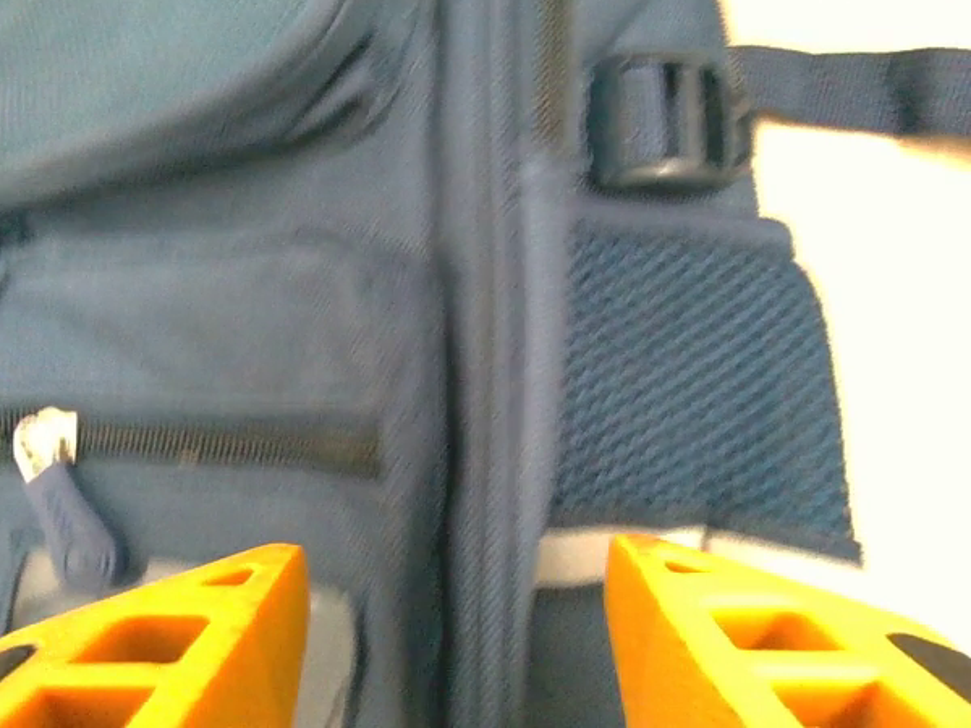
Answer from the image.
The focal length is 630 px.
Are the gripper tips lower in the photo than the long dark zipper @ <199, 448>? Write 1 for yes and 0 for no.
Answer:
1.
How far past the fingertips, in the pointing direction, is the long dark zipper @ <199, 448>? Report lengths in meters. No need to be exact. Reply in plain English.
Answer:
The long dark zipper @ <199, 448> is 0.04 m ahead.
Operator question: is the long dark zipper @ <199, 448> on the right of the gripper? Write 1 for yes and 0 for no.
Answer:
0
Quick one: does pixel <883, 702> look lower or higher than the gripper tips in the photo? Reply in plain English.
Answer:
Pixel <883, 702> is lower in the photo.
